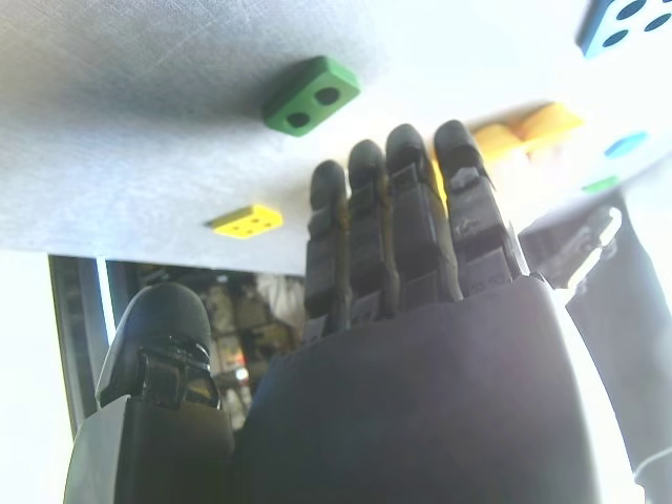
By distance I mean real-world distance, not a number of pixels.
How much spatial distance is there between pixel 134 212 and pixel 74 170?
58 millimetres

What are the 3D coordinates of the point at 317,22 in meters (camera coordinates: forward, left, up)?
(0.127, 0.015, 0.091)

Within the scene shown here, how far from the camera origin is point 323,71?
0.463ft

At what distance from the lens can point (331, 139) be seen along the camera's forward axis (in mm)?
205

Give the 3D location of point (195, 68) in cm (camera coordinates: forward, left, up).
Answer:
(13.1, 6.2, 7.6)

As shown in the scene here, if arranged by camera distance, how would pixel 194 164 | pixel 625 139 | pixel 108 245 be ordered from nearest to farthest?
pixel 194 164, pixel 108 245, pixel 625 139

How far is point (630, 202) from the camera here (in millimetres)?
567

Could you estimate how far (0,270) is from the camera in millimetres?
348

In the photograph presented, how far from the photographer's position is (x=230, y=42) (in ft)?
0.41

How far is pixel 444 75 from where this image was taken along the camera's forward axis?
0.18 metres

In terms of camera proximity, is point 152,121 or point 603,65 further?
point 603,65

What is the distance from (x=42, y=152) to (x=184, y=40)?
0.292ft

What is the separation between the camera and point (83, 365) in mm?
386

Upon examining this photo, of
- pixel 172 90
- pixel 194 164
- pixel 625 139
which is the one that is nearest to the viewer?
pixel 172 90

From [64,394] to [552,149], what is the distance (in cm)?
52.2

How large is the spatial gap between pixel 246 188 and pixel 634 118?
13.54 inches

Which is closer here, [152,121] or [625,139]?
[152,121]

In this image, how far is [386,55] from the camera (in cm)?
15.3

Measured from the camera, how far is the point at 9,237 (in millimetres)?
205

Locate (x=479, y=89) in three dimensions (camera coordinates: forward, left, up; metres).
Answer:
(0.201, -0.070, 0.104)

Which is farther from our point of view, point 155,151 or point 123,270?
point 123,270

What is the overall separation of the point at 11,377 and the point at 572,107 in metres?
0.56

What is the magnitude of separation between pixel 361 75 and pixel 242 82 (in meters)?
0.05
